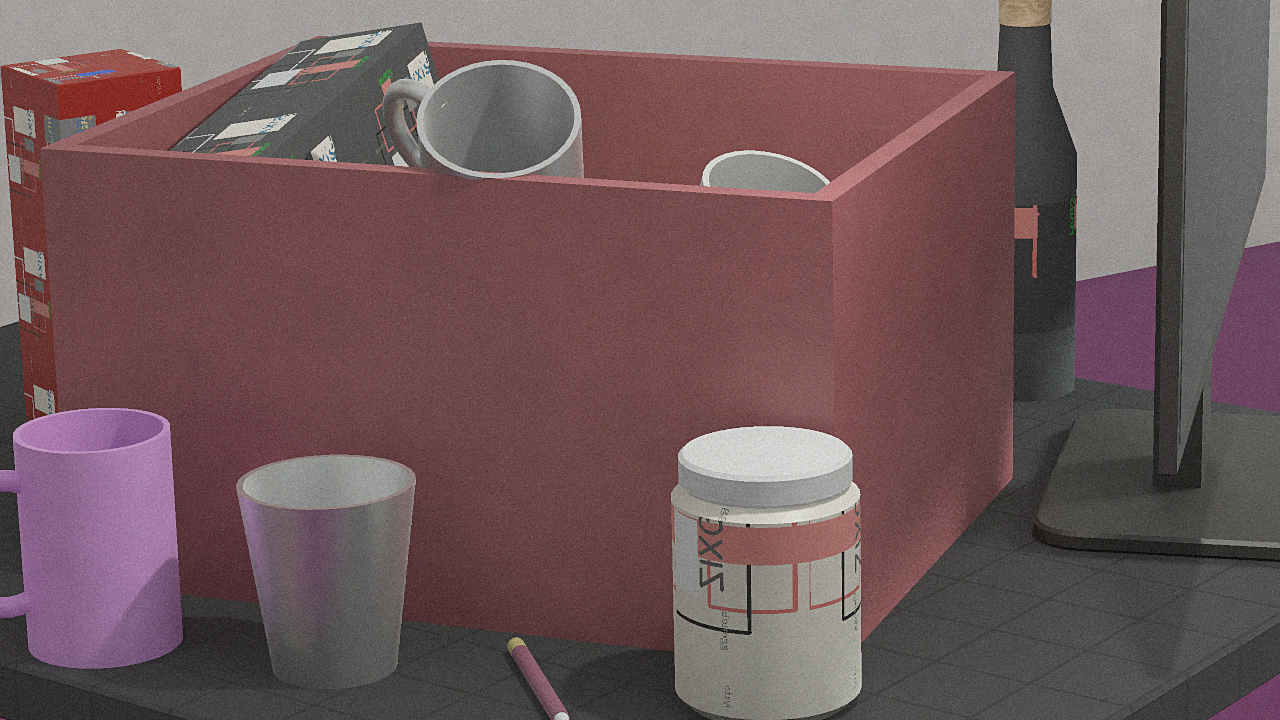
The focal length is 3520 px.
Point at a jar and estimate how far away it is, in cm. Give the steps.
Location: (766, 575)
Endpoints: (673, 573), (860, 573)
Apparent span = 860 - 673 = 187 px
True span: about 8.2 cm
Distance = focal length * true span / apparent span = 3520 * 8.2 / 187 = 154.4 cm
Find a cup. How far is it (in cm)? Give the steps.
Location: (330, 564)
Endpoints: (326, 455), (326, 688)
Apparent span = 688 - 455 = 233 px
True span: about 11.2 cm
Distance = focal length * true span / apparent span = 3520 * 11.2 / 233 = 169.2 cm
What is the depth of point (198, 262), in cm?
167.3
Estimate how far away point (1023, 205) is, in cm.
197.9
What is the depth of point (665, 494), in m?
1.614
